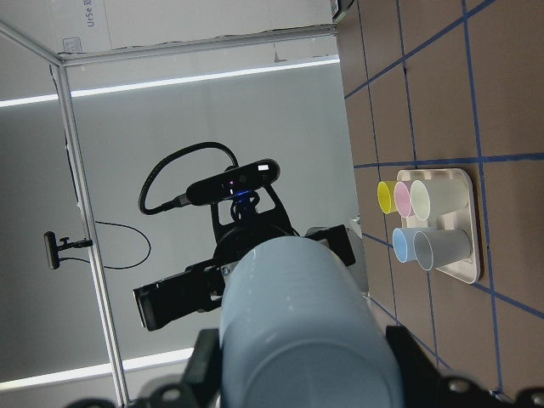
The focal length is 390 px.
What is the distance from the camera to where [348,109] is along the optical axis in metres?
1.36

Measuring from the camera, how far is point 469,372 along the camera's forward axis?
81.8 centimetres

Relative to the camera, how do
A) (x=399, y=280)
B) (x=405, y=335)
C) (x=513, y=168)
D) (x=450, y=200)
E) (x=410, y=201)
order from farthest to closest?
(x=399, y=280) > (x=410, y=201) > (x=450, y=200) > (x=513, y=168) > (x=405, y=335)

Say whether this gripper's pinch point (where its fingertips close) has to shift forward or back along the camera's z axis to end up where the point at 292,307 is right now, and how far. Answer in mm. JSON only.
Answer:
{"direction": "back", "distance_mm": 35}

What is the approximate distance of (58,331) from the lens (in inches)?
78.28

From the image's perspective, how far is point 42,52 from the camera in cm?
121.7

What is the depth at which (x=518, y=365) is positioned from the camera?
0.66 m

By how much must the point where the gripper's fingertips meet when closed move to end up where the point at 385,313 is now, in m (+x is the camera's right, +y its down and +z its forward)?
(0.346, 0.308, 1.133)

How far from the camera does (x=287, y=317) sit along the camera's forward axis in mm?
120

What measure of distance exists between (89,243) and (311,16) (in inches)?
51.04

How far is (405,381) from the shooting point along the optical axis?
12.7 cm

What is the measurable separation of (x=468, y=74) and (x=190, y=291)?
0.62m

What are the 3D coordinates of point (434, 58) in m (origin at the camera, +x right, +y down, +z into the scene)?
(0.307, -0.279, 0.763)

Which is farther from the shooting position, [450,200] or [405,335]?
[450,200]

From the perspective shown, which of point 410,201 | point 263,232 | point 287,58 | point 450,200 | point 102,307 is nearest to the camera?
point 263,232

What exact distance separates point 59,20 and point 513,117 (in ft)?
7.00

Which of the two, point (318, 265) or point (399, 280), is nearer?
point (318, 265)

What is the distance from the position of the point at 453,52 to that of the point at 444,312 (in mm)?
556

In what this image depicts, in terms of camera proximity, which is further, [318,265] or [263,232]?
[263,232]

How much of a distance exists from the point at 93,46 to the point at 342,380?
2.25 metres

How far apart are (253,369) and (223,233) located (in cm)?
21.6

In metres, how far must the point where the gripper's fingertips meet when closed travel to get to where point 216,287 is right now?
0.13

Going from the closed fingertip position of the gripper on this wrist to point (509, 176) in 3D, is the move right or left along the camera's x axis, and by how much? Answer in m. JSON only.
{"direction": "right", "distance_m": 0.350}

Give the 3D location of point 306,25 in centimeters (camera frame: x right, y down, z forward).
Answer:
(10.4, -61.8, 138.1)

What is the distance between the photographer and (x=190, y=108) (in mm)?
1863

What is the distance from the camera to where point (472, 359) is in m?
0.80

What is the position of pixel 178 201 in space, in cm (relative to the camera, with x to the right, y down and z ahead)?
(-8.9, 0.0, 35.6)
